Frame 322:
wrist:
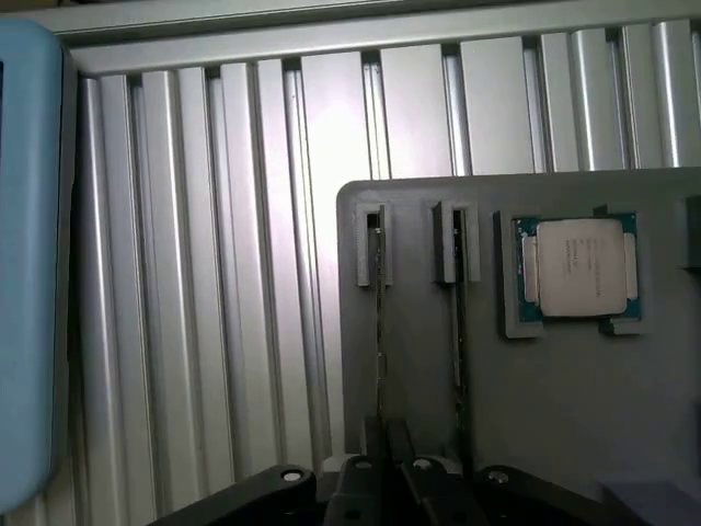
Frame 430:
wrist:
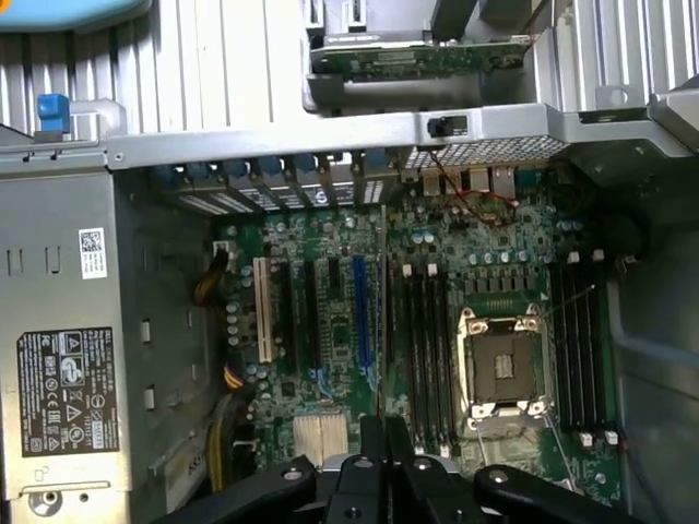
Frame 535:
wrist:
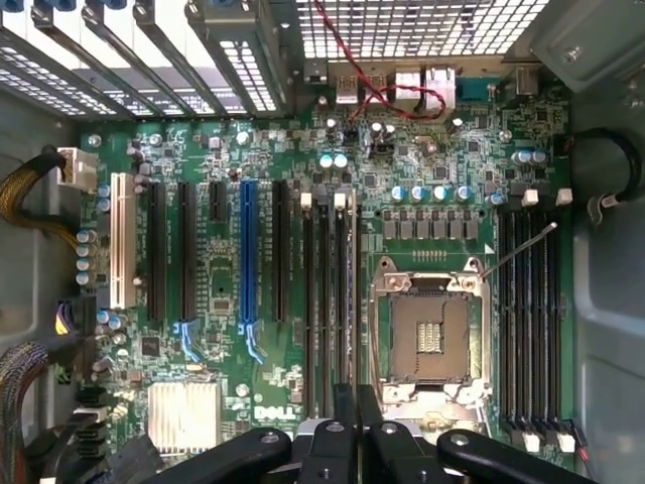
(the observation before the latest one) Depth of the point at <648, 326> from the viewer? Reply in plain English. The distance between the lens and the point at <648, 326> is 0.318 m.
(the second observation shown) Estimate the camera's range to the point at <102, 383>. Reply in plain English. Looking through the camera, the point at <102, 383> is about 0.217 m away.
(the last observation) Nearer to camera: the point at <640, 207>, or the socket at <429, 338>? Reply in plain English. Of the point at <640, 207> and the socket at <429, 338>, nearest the camera position is the point at <640, 207>.
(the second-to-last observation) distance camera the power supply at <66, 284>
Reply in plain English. The distance between the camera and the power supply at <66, 284> comes out to 0.219 m.
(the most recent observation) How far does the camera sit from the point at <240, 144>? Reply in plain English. The range from the camera to the point at <240, 144> is 0.262 m.
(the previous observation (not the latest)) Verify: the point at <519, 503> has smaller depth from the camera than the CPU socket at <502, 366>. yes
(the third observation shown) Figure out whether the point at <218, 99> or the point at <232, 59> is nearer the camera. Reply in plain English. Looking at the point at <232, 59> and the point at <218, 99>, what sits nearer the lens is the point at <232, 59>.
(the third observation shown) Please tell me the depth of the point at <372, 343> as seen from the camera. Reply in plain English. The estimated depth of the point at <372, 343> from the camera is 0.256 m.
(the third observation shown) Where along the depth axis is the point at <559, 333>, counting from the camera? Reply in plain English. The depth of the point at <559, 333> is 0.248 m.
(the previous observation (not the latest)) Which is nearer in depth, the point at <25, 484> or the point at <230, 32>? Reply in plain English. Of the point at <25, 484> and the point at <230, 32>, nearest the camera position is the point at <25, 484>.
